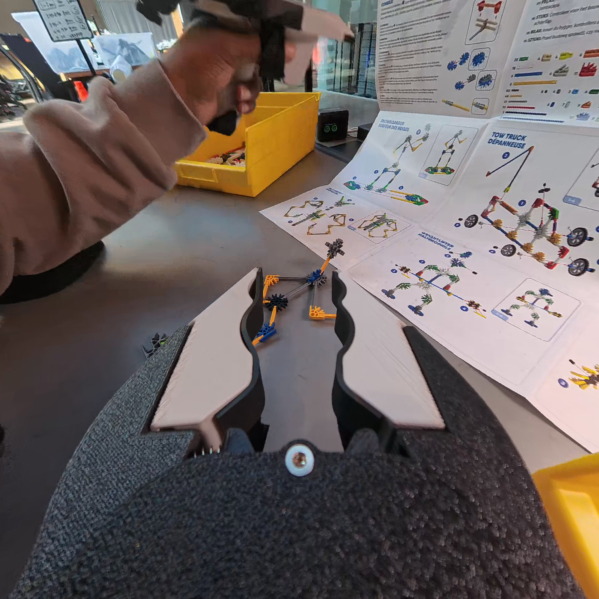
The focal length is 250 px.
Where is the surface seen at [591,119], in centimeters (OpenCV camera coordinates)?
(26.6, -16.4, 22.8)

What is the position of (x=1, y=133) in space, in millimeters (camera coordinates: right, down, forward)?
(-277, -154, 233)

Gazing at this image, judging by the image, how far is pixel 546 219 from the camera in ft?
0.876

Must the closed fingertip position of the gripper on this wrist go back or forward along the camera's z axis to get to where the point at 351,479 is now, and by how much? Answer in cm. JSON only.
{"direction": "back", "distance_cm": 10.4}

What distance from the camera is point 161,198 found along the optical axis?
451 mm

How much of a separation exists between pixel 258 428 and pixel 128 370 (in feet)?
0.416

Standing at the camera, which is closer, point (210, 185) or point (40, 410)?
point (40, 410)

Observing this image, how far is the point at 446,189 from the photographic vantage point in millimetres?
340

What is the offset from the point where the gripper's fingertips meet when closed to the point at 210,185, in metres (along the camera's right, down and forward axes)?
(-0.156, -0.187, 0.290)

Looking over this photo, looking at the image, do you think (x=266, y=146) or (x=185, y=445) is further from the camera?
(x=266, y=146)

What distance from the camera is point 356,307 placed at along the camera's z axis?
105 millimetres

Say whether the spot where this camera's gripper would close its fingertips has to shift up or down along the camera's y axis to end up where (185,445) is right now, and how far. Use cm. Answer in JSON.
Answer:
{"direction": "down", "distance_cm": 4.8}

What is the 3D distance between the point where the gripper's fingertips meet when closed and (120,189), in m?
0.241

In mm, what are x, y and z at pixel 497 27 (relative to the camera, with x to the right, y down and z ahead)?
(200, -275, 254)

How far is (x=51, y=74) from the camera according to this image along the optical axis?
6.485 feet

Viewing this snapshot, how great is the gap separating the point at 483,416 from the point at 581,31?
35.7 centimetres

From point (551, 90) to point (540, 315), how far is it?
22.0 cm

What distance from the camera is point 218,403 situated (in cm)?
6.7

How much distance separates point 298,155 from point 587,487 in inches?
22.35

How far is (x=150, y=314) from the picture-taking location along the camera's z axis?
257mm

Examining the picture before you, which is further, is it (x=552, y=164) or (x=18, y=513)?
(x=552, y=164)

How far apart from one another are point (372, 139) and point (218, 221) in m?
0.293

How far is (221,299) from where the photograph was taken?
109 mm

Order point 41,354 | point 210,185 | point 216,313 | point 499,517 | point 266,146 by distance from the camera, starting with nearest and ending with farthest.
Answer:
point 499,517 < point 216,313 < point 41,354 < point 266,146 < point 210,185

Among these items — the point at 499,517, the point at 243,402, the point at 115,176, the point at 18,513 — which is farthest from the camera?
the point at 115,176

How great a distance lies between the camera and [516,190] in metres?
0.284

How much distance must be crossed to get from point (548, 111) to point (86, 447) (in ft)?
1.378
